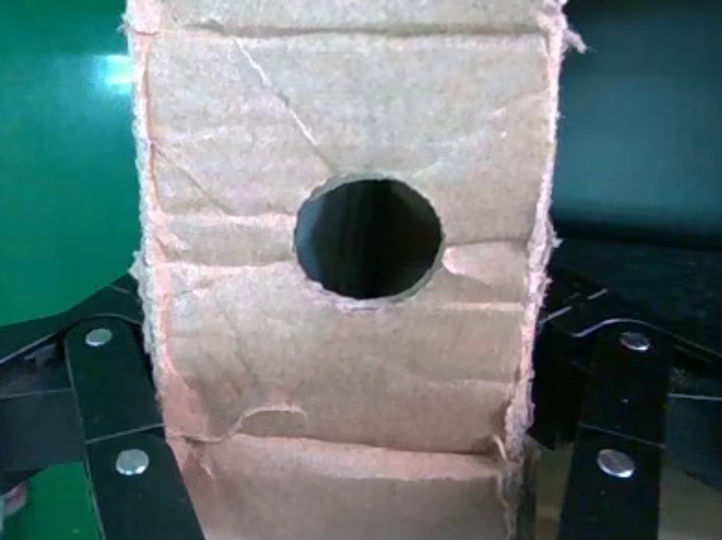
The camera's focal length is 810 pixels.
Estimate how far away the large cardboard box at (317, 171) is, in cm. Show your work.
True span ≈ 5.2 cm
Edges: (141, 171), (550, 171)
Apparent span = 550 - 141 = 409 px
Distance from the camera = focal length × true span / apparent span = 810 × 5.2 / 409 = 10.3 cm
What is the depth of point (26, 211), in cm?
154.8
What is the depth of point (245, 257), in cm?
10.9
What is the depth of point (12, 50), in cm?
140.3
